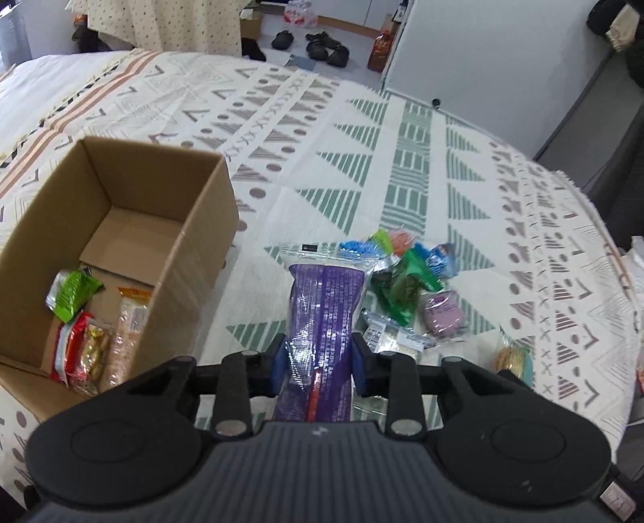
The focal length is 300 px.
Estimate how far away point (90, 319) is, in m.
0.187
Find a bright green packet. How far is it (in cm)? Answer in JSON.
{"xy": [79, 285], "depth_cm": 19.1}
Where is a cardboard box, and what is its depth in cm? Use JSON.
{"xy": [148, 215], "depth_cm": 25.4}
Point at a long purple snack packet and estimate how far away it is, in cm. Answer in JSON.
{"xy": [325, 293], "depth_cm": 15.0}
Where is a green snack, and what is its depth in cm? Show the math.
Pixel: (381, 238)
Endpoints: (375, 233), (393, 248)
Size in the image = √((393 - 375)² + (248 - 233)²) = 23 px
Physical size ≈ 2.3 cm
Depth = focal length · physical size / size in the image = 300 · 2.3 / 23 = 30.0 cm
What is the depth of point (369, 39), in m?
1.843
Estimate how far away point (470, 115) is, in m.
1.248
